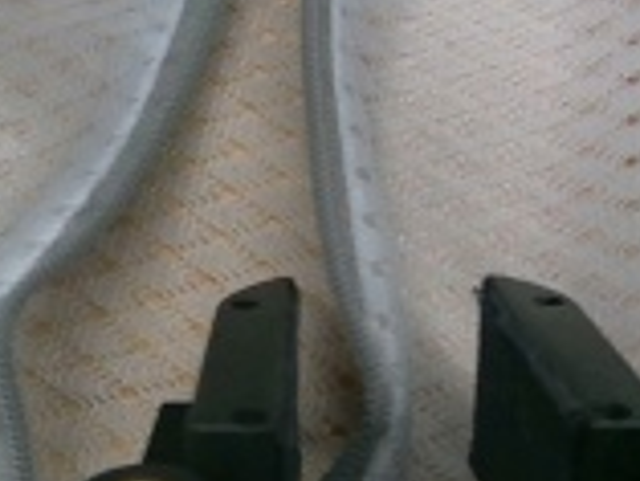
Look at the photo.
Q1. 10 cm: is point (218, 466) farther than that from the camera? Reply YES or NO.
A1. NO

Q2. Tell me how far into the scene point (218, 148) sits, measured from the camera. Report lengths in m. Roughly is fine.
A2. Its depth is about 0.13 m.

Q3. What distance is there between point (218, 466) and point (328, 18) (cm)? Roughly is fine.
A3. Close to 8 cm.

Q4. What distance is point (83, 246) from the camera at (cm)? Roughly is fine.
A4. Roughly 12 cm.

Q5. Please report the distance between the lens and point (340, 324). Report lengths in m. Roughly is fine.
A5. That's 0.11 m.

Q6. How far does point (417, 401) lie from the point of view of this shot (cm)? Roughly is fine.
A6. Somewhere near 10 cm.

